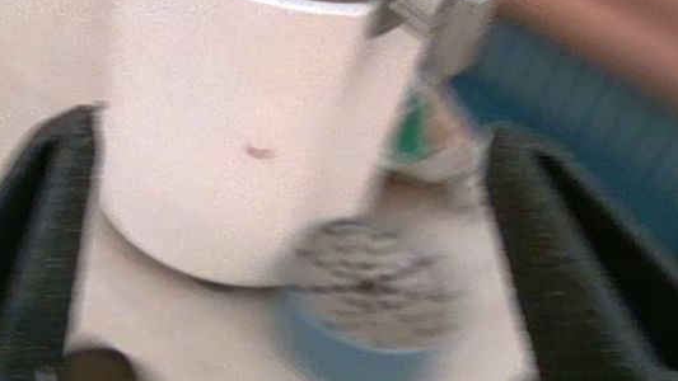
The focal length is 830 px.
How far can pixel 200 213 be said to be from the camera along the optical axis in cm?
57.1

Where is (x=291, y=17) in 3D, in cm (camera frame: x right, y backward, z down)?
(-2.7, -47.0, -9.8)

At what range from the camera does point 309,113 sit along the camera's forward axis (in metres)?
0.51

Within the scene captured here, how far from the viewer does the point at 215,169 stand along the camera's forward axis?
1.785 feet

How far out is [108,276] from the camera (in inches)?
24.01

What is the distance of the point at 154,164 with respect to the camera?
1.871ft

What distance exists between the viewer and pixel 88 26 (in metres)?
0.87

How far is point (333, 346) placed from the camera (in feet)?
1.82

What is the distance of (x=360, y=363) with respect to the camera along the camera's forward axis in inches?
21.84

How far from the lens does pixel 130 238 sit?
62.7 centimetres

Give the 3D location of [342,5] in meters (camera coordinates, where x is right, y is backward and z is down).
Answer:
(0.001, -0.485, -0.107)
